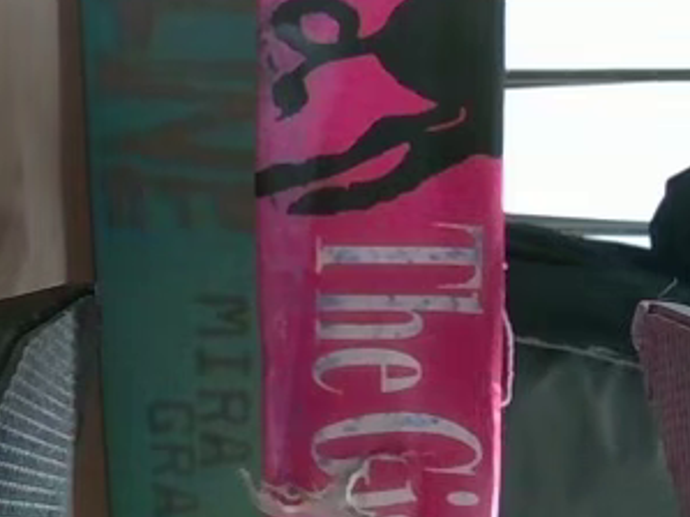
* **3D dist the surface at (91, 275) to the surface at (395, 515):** 6 centimeters
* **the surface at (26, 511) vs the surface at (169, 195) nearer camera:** the surface at (26, 511)
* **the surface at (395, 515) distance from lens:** 11 centimeters
